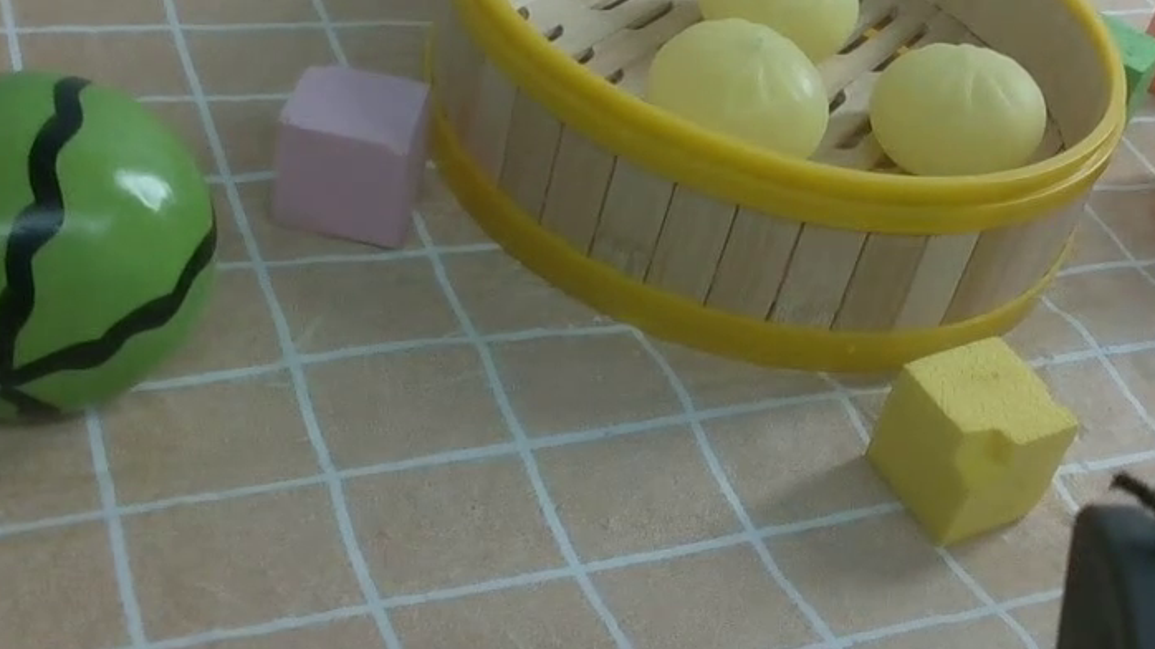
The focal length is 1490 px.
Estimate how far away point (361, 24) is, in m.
0.513
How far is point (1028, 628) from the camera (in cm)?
37.2
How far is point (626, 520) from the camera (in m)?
0.369
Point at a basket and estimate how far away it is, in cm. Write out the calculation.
Position in the image: (821, 265)
Endpoints: (451, 4), (1084, 199)
Apparent span = sqrt((1084 - 451)^2 + (199 - 4)^2) = 662 px
Physical span: about 19.2 cm
Depth = focal length * physical span / apparent span = 1490 * 19.2 / 662 = 43.2 cm
